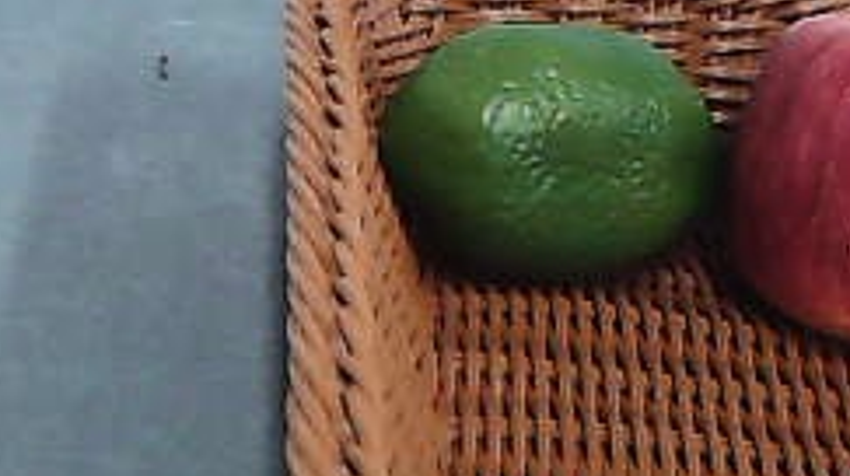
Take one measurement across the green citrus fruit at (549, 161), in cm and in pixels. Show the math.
Actual size ≈ 5.9 cm
Endpoints: (549, 22), (549, 281)
Size in the image = 281 - 22 = 259 px
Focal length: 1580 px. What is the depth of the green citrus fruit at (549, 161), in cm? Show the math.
Depth = focal length * actual size / size in the image = 1580 * 5.9 / 259 = 36.0 cm
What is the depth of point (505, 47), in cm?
35.4
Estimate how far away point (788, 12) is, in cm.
40.8
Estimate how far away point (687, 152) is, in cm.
35.6
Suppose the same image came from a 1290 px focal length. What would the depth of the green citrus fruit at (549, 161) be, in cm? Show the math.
Depth = focal length * actual size / size in the image = 1290 * 5.9 / 259 = 29.4 cm
